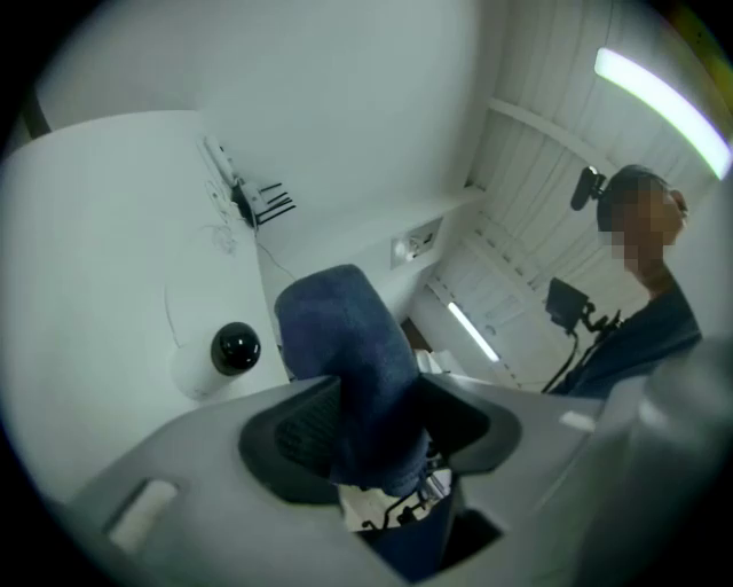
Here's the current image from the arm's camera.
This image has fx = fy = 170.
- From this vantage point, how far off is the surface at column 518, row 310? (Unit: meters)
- 1.963 m
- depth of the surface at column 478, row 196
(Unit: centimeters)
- 153.9 cm
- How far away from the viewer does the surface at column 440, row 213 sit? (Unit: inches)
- 55.2 in
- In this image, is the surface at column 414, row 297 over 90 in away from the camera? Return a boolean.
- true
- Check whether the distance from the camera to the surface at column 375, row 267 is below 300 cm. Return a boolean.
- true
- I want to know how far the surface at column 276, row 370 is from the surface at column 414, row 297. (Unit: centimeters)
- 348.7 cm
